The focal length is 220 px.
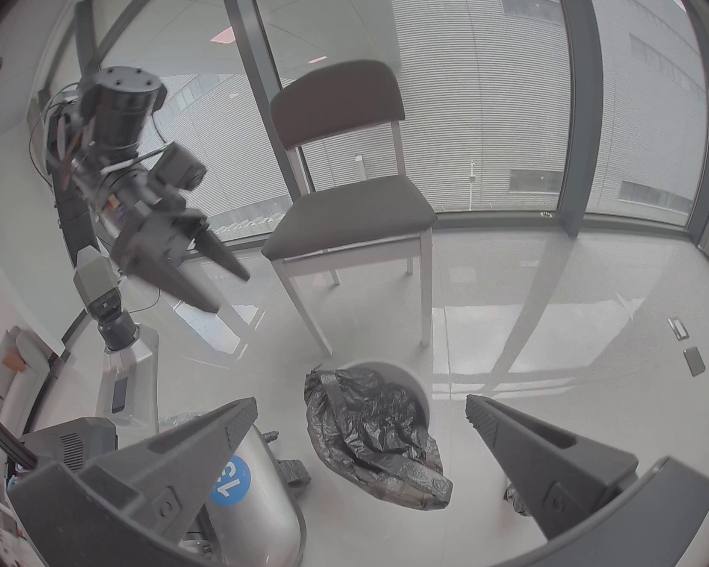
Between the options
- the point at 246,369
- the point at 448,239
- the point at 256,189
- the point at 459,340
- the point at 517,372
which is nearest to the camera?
the point at 517,372

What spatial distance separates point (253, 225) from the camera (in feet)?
4.75

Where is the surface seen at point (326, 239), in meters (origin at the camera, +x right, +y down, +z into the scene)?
(-0.056, -0.086, 0.432)

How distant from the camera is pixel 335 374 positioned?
0.41m

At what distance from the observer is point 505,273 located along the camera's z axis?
827mm

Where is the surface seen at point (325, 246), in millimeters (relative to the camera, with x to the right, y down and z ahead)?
(-57, -73, 437)

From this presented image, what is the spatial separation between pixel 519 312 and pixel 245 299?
1.26 metres

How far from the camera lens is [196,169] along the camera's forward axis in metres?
0.15

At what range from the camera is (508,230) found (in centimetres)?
104.5

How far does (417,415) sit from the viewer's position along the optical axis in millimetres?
359

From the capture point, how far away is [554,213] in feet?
3.14

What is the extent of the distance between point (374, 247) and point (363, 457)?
398 mm

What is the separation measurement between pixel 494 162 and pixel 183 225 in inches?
50.48

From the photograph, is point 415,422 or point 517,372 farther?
point 517,372

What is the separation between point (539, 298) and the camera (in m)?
0.69

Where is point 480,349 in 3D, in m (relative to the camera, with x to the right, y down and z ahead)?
(0.397, 0.206, 0.622)

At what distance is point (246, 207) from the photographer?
1.35m

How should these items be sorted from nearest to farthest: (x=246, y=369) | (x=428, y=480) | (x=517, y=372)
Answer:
1. (x=428, y=480)
2. (x=517, y=372)
3. (x=246, y=369)

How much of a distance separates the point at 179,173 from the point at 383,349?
693 mm

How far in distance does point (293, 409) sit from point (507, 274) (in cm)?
96.9

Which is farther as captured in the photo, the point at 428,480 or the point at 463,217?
the point at 463,217

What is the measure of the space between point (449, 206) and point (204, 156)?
1.53m

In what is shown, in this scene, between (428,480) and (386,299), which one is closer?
(428,480)
